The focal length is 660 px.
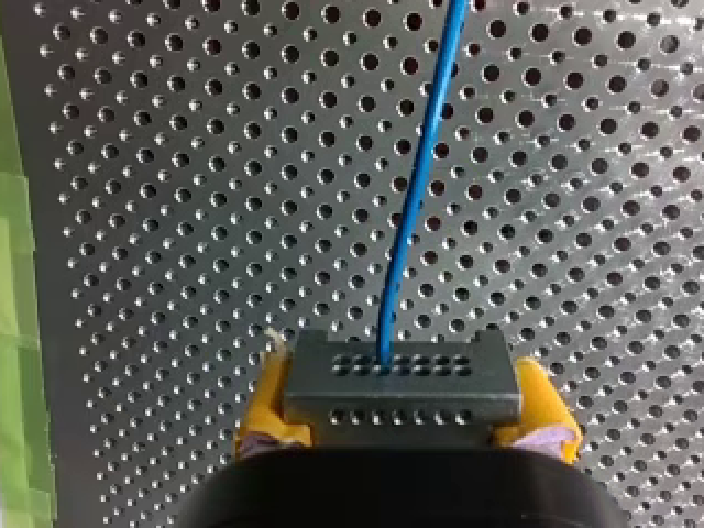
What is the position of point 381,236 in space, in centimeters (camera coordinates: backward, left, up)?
(-37.0, -1.7, 1.5)

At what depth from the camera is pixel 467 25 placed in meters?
0.318

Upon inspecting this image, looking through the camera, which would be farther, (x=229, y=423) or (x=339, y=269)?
(x=229, y=423)

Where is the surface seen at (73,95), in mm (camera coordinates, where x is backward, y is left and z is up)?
(-367, 148, 89)

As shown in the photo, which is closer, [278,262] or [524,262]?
[524,262]

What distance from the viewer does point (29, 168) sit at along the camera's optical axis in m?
0.388

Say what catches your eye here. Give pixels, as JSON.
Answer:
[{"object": "grey connector", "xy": [401, 381]}]

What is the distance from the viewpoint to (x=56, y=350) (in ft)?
1.427

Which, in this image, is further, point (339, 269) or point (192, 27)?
point (339, 269)

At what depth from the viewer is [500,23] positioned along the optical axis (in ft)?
1.051

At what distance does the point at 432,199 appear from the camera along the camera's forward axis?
0.353 m

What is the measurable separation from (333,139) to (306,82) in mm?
32

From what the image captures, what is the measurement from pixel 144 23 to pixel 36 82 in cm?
7.2

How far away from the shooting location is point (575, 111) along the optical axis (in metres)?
0.324

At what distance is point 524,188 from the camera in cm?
34.3

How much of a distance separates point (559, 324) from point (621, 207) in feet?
0.242

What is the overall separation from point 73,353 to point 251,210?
0.160 meters

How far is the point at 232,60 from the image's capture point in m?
0.345
